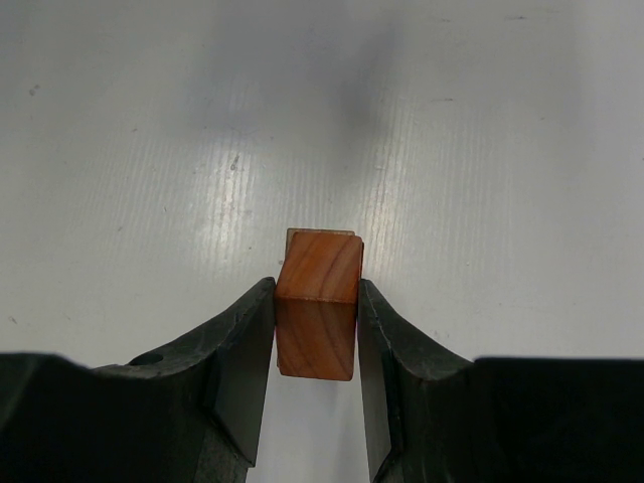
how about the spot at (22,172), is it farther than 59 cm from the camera Nope
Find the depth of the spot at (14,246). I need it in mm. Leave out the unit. 265
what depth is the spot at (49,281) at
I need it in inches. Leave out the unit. 10.2
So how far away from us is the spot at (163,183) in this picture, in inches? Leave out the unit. 10.6
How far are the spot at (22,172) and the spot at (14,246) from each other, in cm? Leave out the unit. 5.2
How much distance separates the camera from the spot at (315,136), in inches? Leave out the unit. 10.8
